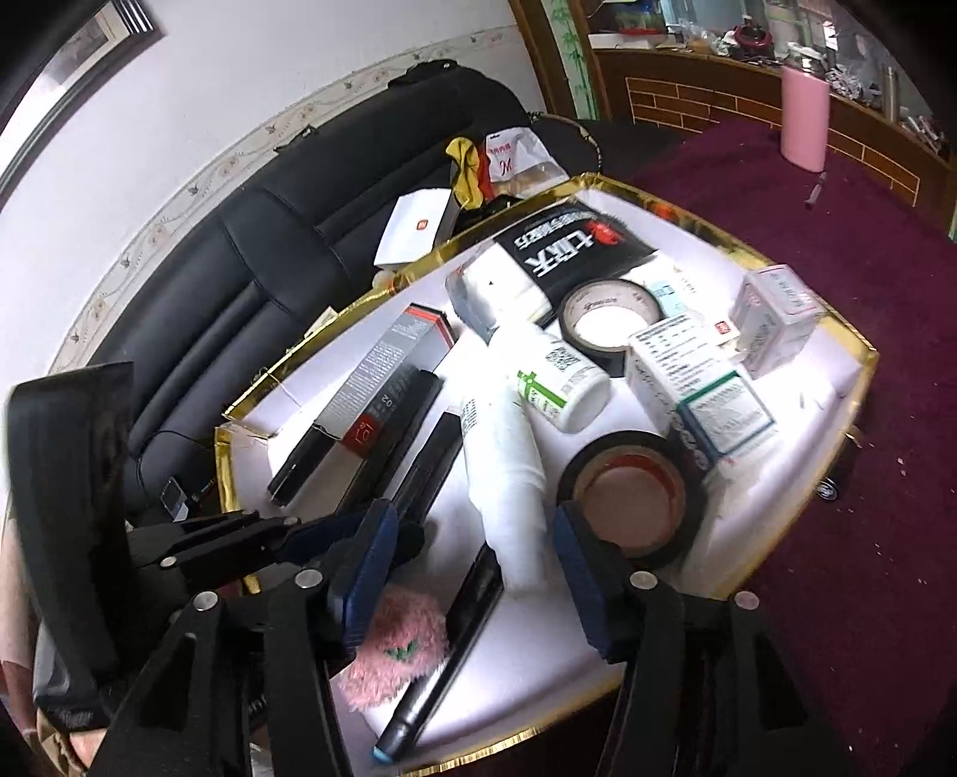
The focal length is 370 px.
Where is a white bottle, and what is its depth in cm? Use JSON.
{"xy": [556, 379], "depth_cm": 15.3}
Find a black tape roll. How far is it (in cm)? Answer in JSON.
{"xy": [646, 452], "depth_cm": 13.6}
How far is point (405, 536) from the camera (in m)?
0.15
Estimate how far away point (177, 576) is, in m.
0.10
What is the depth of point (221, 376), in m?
0.77
